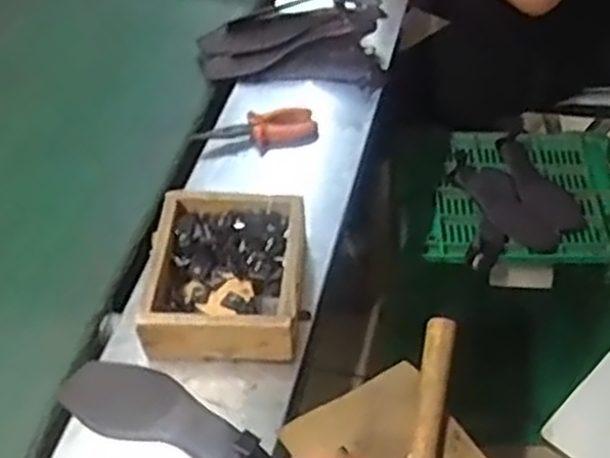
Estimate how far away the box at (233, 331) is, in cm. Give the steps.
Opposite edges: (220, 192), (220, 360)
Real size across the line of sight ≈ 17.7 cm
Apparent size = 360 - 192 = 168 px
Focal length ≈ 800 px
Depth = focal length · real size / apparent size = 800 · 17.7 / 168 = 84.3 cm
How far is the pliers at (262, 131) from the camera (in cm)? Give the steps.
Opposite edges: (189, 140), (317, 123)
Real size across the line of sight ≈ 16.7 cm
Apparent size = √((317 - 189)² + (140 - 123)²) = 129 px
Depth = focal length · real size / apparent size = 800 · 16.7 / 129 = 103.6 cm
